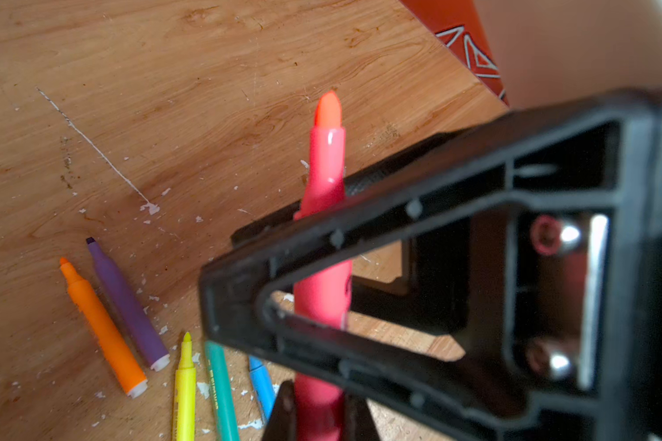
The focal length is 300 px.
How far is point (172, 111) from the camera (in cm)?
33.6
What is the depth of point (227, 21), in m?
0.415
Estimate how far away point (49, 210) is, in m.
0.264
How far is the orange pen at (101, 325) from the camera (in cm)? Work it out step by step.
Actual span ≈ 12.3 cm
Edges: (62, 257), (140, 394)
Span in pixels = √((140 - 62)² + (394 - 257)²) = 158 px
Distance from the camera = focal length × actual span / span in pixels = 300 × 12.3 / 158 = 23.4 cm
